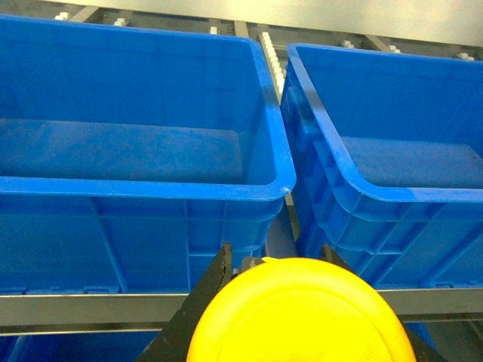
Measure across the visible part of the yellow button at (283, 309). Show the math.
Actual span ≈ 4.4 cm
Edges: (206, 309), (392, 309)
Span in the image = 392 - 206 = 186 px
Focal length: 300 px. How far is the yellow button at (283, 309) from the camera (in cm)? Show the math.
Distance = focal length · actual span / span in the image = 300 · 4.4 / 186 = 7.1 cm
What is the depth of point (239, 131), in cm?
50.8
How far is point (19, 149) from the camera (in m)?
0.452
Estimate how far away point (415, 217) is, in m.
0.252
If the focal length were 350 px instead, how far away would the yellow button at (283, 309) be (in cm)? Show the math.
Distance = focal length · actual span / span in the image = 350 · 4.4 / 186 = 8.3 cm
